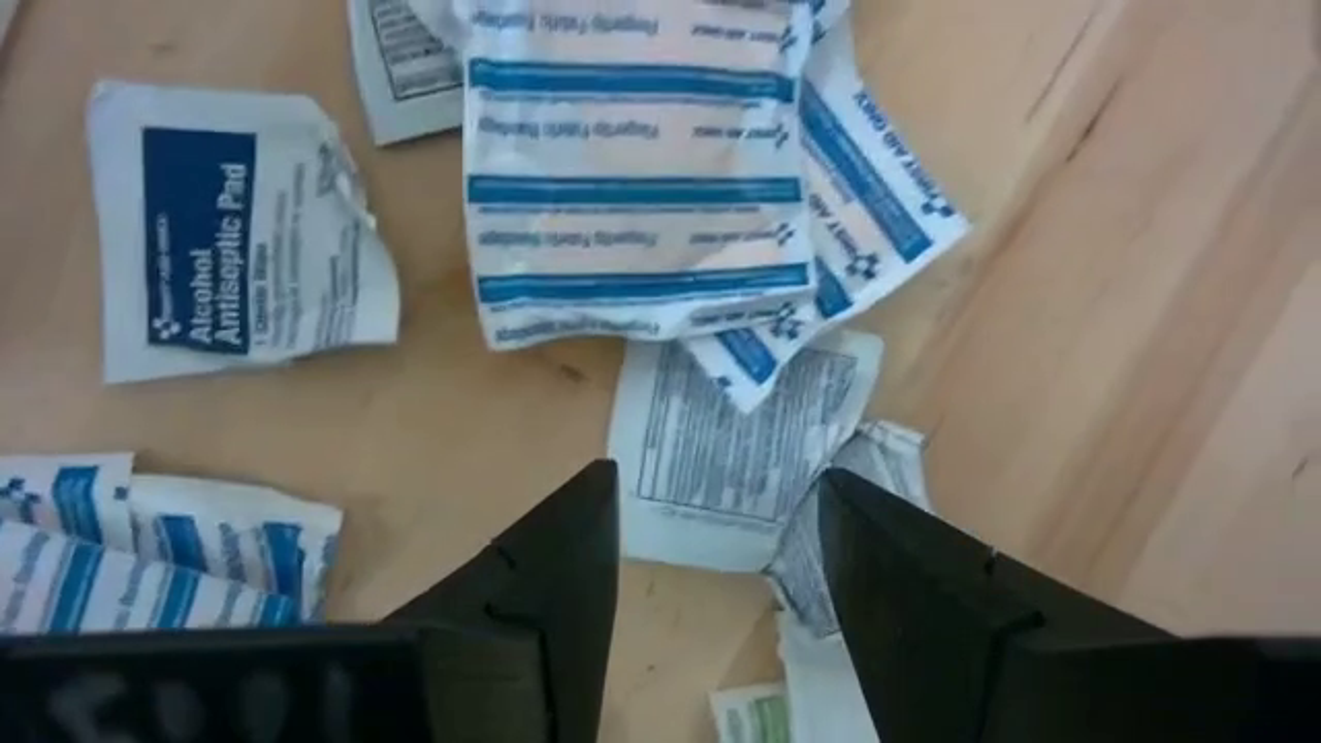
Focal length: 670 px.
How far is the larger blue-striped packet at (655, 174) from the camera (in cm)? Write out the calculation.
True span ≈ 5.8 cm
Endpoints: (463, 174), (801, 174)
Apparent span = 801 - 463 = 338 px
Depth = focal length * true span / apparent span = 670 * 5.8 / 338 = 11.5 cm
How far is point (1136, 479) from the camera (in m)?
0.148
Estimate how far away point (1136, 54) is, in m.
0.133
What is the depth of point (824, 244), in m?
0.121
